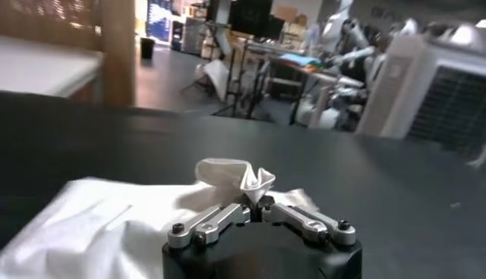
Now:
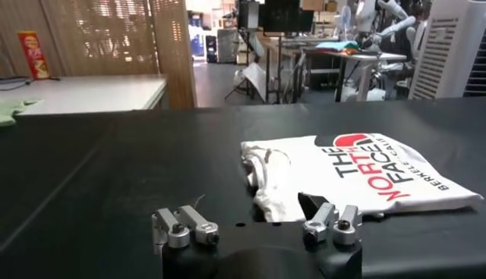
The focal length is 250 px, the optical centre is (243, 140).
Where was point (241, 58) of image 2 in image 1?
[206, 52]
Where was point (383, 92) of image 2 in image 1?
[337, 113]
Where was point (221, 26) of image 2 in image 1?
[191, 15]
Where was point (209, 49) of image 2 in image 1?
[174, 36]
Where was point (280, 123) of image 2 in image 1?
[219, 144]
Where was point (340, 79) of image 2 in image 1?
[299, 93]
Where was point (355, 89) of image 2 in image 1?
[312, 105]
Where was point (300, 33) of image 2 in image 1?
[268, 40]
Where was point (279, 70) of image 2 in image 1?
[241, 73]
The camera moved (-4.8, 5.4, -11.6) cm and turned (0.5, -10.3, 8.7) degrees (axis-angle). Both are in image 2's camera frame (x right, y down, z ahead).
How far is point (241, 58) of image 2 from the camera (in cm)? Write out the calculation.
Same point in image 1: (206, 52)
Lens distortion: small
With the camera's turn undone = (206, 52) rotated by (-0.5, 10.3, -8.7) degrees = (239, 59)
Parallax in x = 239 - 241 = -2 px, too small to triangulate
Estimated depth: about 609.9 cm
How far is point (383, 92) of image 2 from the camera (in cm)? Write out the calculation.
Same point in image 1: (337, 113)
Lens distortion: small
With the camera's turn undone = (337, 113) rotated by (-0.5, 10.3, -8.7) degrees = (387, 94)
Parallax in x = 387 - 383 = 4 px, too small to triangulate
Estimated depth: about 284.3 cm
